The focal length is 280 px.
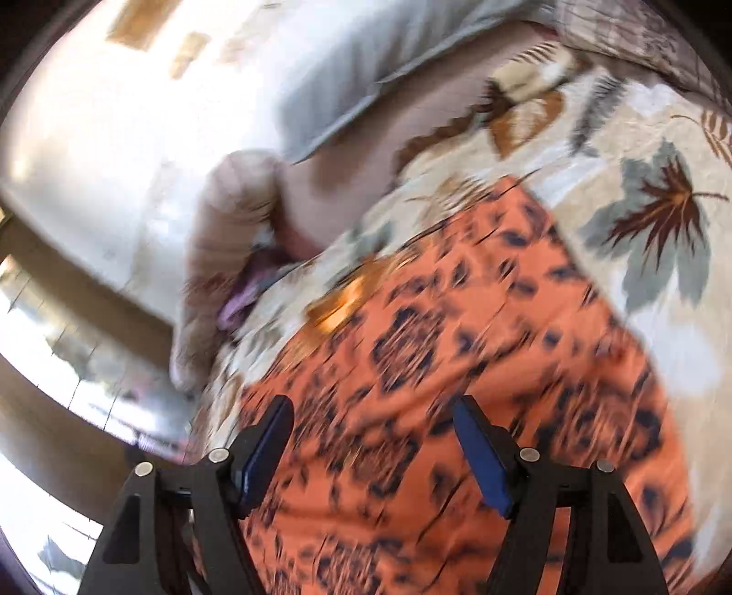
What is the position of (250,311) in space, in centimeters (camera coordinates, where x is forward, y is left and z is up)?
(63.4, 29.1, 2.7)

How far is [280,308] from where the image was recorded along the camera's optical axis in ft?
1.85

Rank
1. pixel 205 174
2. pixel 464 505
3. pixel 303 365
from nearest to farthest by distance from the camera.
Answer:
pixel 464 505 → pixel 303 365 → pixel 205 174

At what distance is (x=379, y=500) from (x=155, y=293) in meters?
1.42

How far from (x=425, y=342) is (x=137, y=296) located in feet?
4.62

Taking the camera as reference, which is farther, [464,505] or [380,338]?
[380,338]

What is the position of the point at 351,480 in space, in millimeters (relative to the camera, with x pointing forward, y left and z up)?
(211, 17, -134)

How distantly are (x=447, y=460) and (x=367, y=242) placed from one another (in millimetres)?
338

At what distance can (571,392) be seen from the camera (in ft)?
0.40

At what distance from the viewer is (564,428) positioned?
0.12 m

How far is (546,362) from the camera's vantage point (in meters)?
0.14

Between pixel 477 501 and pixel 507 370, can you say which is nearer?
pixel 477 501

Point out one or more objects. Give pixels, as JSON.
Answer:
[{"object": "blanket", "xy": [664, 256]}, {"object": "grey pillow", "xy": [348, 73]}]

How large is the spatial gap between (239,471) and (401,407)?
0.15m

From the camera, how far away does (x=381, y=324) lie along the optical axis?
10.19 inches

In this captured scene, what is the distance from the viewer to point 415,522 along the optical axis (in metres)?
0.15

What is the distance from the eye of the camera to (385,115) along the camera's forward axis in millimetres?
375

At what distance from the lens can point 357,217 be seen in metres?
0.50
